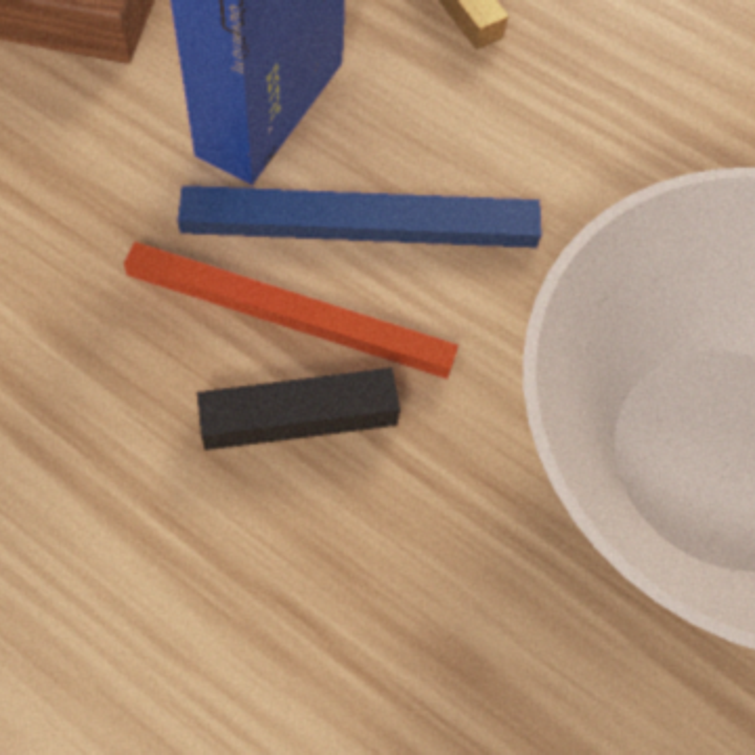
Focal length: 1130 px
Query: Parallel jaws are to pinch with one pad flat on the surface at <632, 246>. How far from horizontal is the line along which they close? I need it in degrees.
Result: 34 degrees.
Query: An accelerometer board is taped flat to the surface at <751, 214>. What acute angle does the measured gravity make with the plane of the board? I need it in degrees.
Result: 34 degrees.
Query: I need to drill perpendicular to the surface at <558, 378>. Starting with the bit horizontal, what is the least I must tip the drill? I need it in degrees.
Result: 34 degrees.
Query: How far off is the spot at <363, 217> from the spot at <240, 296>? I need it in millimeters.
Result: 53 millimeters.
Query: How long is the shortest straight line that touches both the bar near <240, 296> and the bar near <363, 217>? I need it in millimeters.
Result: 13 millimeters.
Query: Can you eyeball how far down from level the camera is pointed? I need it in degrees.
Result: 65 degrees.
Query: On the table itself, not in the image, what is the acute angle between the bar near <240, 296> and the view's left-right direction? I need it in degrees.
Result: 19 degrees.
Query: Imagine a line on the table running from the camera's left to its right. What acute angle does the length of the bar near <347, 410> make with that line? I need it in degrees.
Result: 9 degrees.
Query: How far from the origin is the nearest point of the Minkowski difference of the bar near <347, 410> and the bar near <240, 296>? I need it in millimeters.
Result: 8 millimeters.
